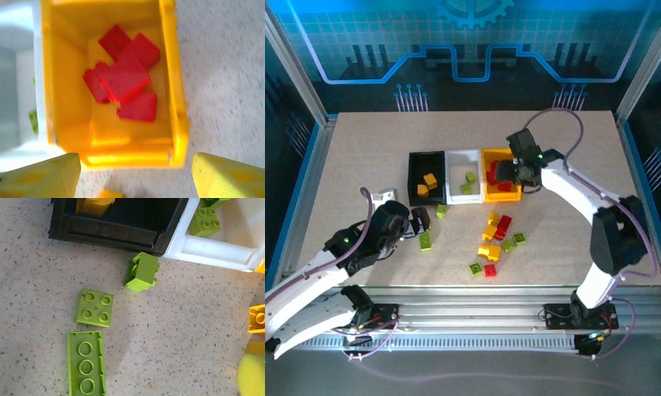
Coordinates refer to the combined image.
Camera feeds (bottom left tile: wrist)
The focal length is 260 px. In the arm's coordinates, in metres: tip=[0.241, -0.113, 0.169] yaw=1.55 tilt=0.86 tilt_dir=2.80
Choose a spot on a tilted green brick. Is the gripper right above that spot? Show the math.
Tilted green brick: at (141, 272)
Spot straight below the gripper: (48, 362)
Offset right in the image ≈ 0.080 m
Offset up in the image ≈ 0.086 m
Image right, in the arm's axes = (cos(yaw), sin(yaw)) = (cos(1.55), sin(1.55)) = (0.021, 1.000)
Image up, in the arm's axes = (-sin(yaw), cos(yaw)) = (-1.000, 0.021)
Move = offset right * image right + offset up * image up = 0.080 * (0.021, 1.000) + 0.086 * (-1.000, 0.021) = (-0.084, 0.082) m
New position = tip + move = (0.241, -0.113) + (-0.084, 0.082) = (0.157, -0.031) m
Distance to move = sqrt((-0.084)^2 + 0.082^2) = 0.117 m
Lined up (within 0.02 m)? 0.117 >= 0.02, so no
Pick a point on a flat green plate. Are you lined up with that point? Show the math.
Flat green plate: at (87, 368)
Spot straight below the gripper: (48, 362)
Offset right in the image ≈ 0.034 m
Offset up in the image ≈ -0.005 m
Image right, in the arm's axes = (cos(yaw), sin(yaw)) = (cos(1.55), sin(1.55)) = (0.021, 1.000)
Image up, in the arm's axes = (-sin(yaw), cos(yaw)) = (-1.000, 0.021)
Move = offset right * image right + offset up * image up = 0.034 * (0.021, 1.000) + (-0.005) * (-1.000, 0.021) = (0.006, 0.034) m
New position = tip + move = (0.241, -0.113) + (0.006, 0.034) = (0.247, -0.079) m
Distance to move = sqrt(0.006^2 + 0.034^2) = 0.035 m
Lined up (within 0.02 m)? 0.035 >= 0.02, so no
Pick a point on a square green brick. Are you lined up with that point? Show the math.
Square green brick: at (95, 307)
Spot straight below the gripper: (48, 362)
Offset right in the image ≈ 0.037 m
Offset up in the image ≈ 0.049 m
Image right, in the arm's axes = (cos(yaw), sin(yaw)) = (cos(1.55), sin(1.55)) = (0.021, 1.000)
Image up, in the arm's axes = (-sin(yaw), cos(yaw)) = (-1.000, 0.021)
Move = offset right * image right + offset up * image up = 0.037 * (0.021, 1.000) + 0.049 * (-1.000, 0.021) = (-0.048, 0.038) m
New position = tip + move = (0.241, -0.113) + (-0.048, 0.038) = (0.193, -0.075) m
Distance to move = sqrt((-0.048)^2 + 0.038^2) = 0.061 m
Lined up (within 0.02 m)? 0.061 >= 0.02, so no
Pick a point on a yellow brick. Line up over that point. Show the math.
Yellow brick: at (264, 317)
Spot straight below the gripper: (48, 362)
Offset right in the image ≈ 0.250 m
Offset up in the image ≈ 0.052 m
Image right, in the arm's axes = (cos(yaw), sin(yaw)) = (cos(1.55), sin(1.55)) = (0.021, 1.000)
Image up, in the arm's axes = (-sin(yaw), cos(yaw)) = (-1.000, 0.021)
Move = offset right * image right + offset up * image up = 0.250 * (0.021, 1.000) + 0.052 * (-1.000, 0.021) = (-0.047, 0.251) m
New position = tip + move = (0.241, -0.113) + (-0.047, 0.251) = (0.194, 0.138) m
Distance to move = sqrt((-0.047)^2 + 0.251^2) = 0.255 m
Lined up before moving (within 0.02 m)? 0.255 >= 0.02, so no
